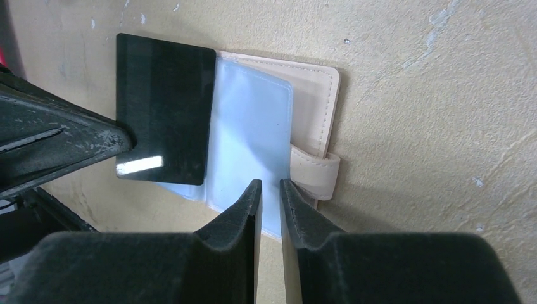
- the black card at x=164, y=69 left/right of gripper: left
